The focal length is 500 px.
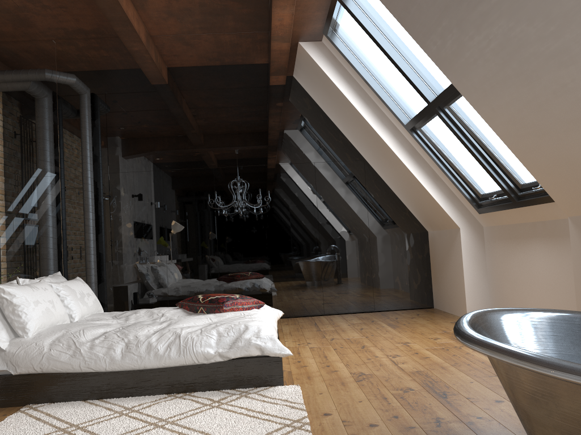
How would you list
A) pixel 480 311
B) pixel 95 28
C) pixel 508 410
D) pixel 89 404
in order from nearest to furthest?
pixel 480 311 < pixel 508 410 < pixel 89 404 < pixel 95 28

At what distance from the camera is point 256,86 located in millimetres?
6657

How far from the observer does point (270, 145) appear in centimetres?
662

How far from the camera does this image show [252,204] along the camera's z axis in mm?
6557

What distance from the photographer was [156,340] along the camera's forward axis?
3.32 m

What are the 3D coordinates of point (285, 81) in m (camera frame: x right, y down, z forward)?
(-0.06, -1.78, 6.55)

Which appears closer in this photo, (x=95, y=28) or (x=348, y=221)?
(x=95, y=28)

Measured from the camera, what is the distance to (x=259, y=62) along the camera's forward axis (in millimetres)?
6640

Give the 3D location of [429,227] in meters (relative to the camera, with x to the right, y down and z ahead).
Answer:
(1.79, 0.13, 6.48)

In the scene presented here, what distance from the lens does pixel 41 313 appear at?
3520 millimetres

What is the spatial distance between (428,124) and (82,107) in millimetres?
4183

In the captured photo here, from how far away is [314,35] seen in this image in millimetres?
5468

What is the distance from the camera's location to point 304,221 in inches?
259

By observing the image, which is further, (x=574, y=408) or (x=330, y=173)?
(x=330, y=173)

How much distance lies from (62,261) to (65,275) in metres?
0.99

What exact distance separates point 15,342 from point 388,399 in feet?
7.88

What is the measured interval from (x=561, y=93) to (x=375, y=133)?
116 inches

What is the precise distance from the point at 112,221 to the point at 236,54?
2641mm

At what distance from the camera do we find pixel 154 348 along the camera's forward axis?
10.7 ft

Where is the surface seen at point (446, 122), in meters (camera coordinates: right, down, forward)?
(1.40, -0.85, 4.52)

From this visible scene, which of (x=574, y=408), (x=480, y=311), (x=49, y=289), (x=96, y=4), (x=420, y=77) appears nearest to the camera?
(x=574, y=408)

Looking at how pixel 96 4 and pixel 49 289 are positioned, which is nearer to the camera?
pixel 49 289

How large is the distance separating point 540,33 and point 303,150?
4213mm
